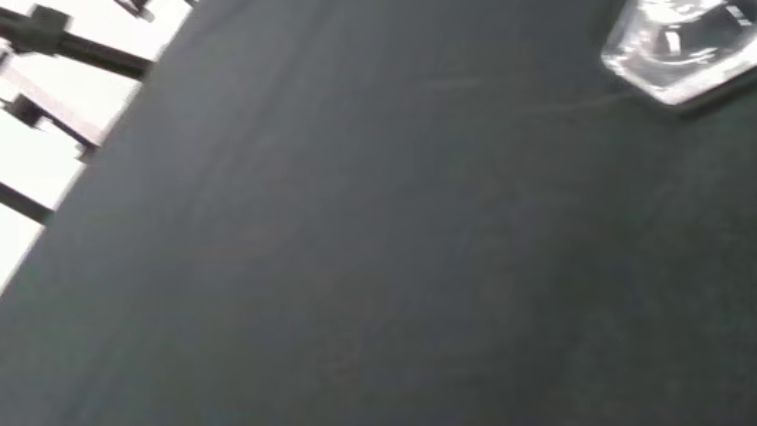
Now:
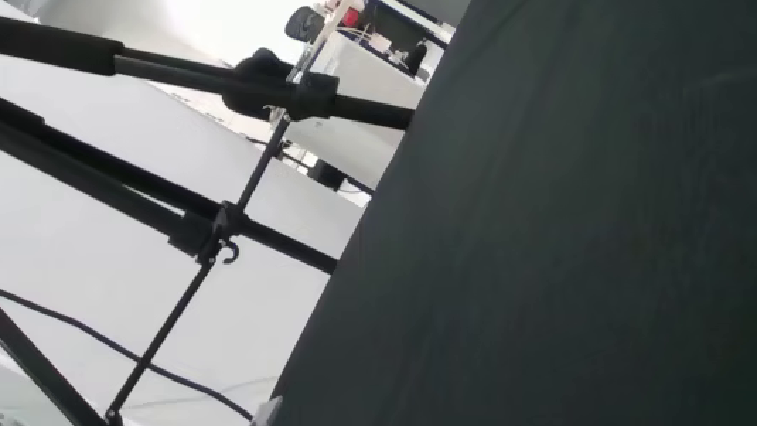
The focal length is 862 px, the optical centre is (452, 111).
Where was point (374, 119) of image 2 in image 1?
[104, 64]
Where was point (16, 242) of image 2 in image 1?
out of view
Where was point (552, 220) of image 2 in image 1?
[292, 185]
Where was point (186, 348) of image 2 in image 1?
out of view
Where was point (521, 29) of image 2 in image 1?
[274, 1]
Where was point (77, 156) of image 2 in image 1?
out of view
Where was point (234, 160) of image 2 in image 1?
out of view
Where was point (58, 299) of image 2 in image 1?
out of view
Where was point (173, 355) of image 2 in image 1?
out of view
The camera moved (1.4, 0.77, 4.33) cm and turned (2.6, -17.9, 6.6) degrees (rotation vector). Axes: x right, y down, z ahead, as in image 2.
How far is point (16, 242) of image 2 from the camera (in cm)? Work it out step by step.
Same point in image 1: out of view, so can't triangulate
Depth: about 187.1 cm
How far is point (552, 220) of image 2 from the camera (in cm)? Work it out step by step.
Same point in image 1: (292, 185)
Lens distortion: small
With the camera's turn undone = (292, 185) rotated by (-2.6, 17.9, -6.6) degrees = (575, 226)
Shift in x = 575 - 552 = 23 px
Pixels from centre = 575 - 452 = 123 px
Depth = (focal length * move right - pixels from centre * move ahead) / shift = (862 * 1.4 - 123 * 4.33) / 23 = (1206.8 - 532.59) / 23 = 674.21 / 23 = 29.3 cm
